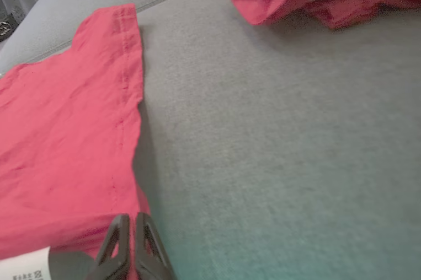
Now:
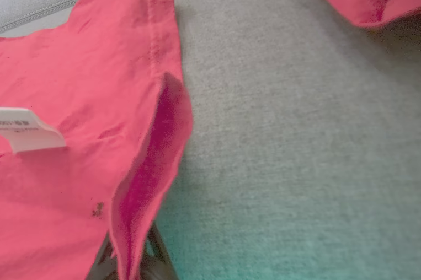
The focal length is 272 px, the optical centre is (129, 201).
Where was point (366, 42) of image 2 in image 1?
[269, 35]
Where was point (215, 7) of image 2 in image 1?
[174, 28]
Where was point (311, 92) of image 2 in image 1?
[231, 70]
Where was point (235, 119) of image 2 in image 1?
[184, 94]
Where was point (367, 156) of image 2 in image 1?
[261, 100]
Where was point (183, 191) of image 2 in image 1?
[152, 139]
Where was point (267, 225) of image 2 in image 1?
[201, 146]
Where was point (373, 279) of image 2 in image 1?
[261, 161]
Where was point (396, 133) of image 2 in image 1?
[280, 84]
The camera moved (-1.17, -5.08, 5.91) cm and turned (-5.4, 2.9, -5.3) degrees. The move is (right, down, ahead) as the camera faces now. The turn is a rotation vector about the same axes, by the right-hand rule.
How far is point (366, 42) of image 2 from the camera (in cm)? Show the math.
Same point in image 1: (269, 35)
Lens distortion: too large to triangulate
Depth ~ 12.3 cm
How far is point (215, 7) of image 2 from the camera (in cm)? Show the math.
Same point in image 1: (174, 28)
Lens distortion: small
With the camera's turn undone = (174, 28) rotated by (5.4, -2.9, 5.3) degrees = (180, -4)
Shift in x = 180 - 215 = -35 px
Pixels from centre = 180 - 129 = 51 px
Depth = (focal length * move right - pixels from centre * move ahead) / shift = (272 * (-1.17) - 51 * 5.91) / (-35) = (-318.24 - 301.41) / (-35) = -619.65 / (-35) = 17.7 cm
